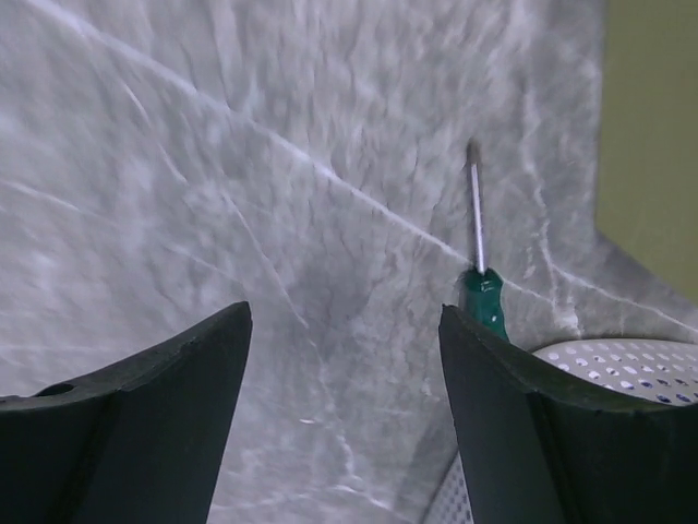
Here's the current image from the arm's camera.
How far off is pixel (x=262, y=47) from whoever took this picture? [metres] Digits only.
0.172
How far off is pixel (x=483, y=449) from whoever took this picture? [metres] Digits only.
0.095
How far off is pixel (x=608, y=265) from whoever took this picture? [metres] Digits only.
0.258
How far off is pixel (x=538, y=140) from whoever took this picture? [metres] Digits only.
0.209
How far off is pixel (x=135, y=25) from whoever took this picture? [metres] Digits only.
0.162
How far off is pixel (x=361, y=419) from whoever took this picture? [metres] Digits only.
0.299
